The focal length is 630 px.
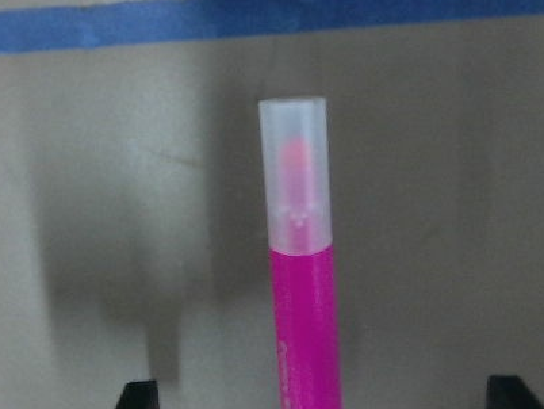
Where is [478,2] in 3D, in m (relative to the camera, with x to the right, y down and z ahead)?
(0.050, -0.049, 0.149)

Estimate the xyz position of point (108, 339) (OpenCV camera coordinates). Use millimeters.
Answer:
(-43, 35, 166)

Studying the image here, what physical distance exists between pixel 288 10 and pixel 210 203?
0.168ft

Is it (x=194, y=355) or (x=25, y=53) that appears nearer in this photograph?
(x=25, y=53)

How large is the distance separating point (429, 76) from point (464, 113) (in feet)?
0.04

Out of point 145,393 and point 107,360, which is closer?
point 145,393

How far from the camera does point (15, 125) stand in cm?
15.2

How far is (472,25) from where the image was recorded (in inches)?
5.91

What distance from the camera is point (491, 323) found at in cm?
16.9

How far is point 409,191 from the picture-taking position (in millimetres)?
160

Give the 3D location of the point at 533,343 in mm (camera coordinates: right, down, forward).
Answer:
(70, 37, 171)

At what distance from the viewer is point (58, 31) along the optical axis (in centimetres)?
14.7

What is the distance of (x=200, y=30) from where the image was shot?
14.8 cm

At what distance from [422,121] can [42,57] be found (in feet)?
0.31

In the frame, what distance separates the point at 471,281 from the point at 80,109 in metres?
0.11

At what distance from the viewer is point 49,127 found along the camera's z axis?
0.15 meters

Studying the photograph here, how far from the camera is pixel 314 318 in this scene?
159 millimetres

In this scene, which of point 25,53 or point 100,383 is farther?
point 100,383

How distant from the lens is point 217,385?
17.0 centimetres

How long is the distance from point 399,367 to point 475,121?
6.8cm
